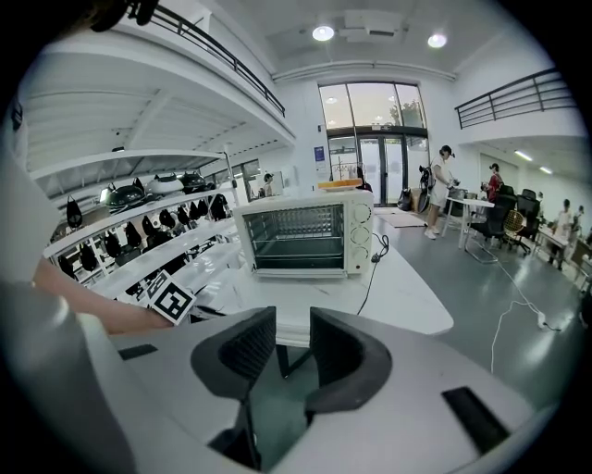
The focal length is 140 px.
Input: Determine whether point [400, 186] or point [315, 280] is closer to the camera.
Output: Point [315, 280] is nearer.
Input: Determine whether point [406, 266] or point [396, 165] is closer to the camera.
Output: Point [406, 266] is nearer.
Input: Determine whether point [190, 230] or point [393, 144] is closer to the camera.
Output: Point [190, 230] is nearer.
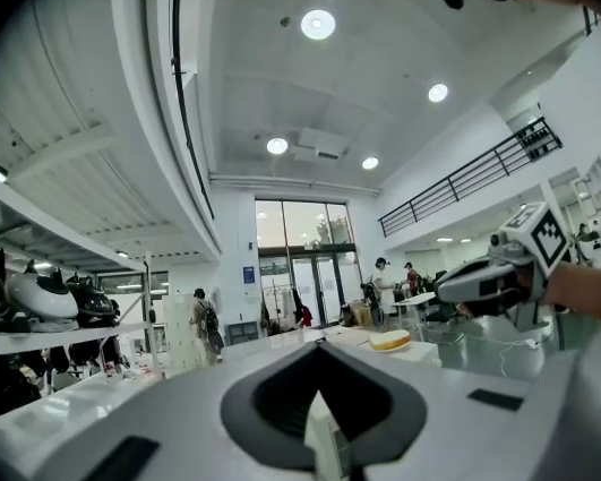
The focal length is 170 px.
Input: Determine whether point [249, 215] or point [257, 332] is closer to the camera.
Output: Point [257, 332] is nearer.
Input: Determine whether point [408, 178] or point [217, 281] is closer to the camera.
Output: Point [217, 281] is nearer.
